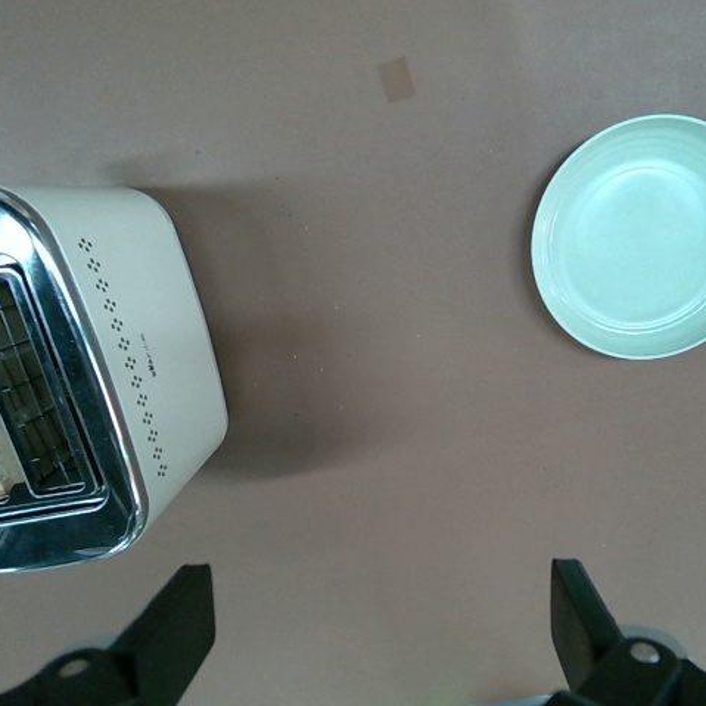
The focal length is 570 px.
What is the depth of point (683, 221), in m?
0.48
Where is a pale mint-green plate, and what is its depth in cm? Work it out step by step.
Pixel: (655, 233)
Endpoints: (652, 115), (652, 357)
Size in the image = 357 - 115 = 242 px
Actual size: about 19.9 cm
Distance from the camera = focal length * actual size / size in the image = 570 * 19.9 / 242 = 46.9 cm
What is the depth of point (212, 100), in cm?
46.7
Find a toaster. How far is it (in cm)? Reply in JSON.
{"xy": [84, 395], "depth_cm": 34.7}
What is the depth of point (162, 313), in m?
0.43
